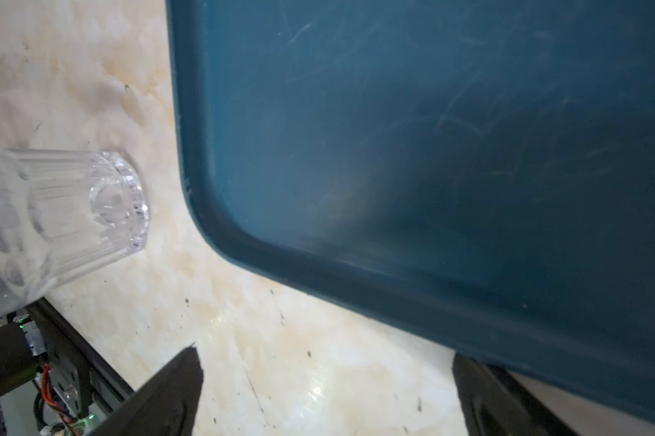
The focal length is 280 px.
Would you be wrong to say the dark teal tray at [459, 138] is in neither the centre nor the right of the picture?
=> yes
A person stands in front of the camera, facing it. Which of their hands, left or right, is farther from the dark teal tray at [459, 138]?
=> right
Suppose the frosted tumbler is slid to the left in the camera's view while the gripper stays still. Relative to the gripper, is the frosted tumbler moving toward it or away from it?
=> away from it
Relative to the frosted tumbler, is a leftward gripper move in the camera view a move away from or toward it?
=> toward
